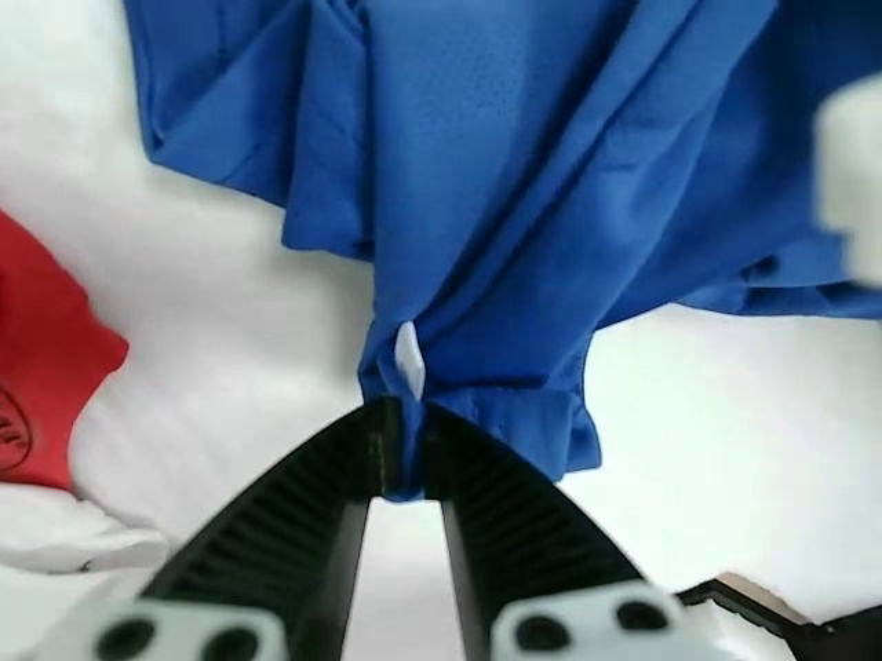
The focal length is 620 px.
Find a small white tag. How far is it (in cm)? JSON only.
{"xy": [408, 357], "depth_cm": 13.4}
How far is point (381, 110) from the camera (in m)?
0.11
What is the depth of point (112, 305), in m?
0.14
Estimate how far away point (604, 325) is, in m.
0.15
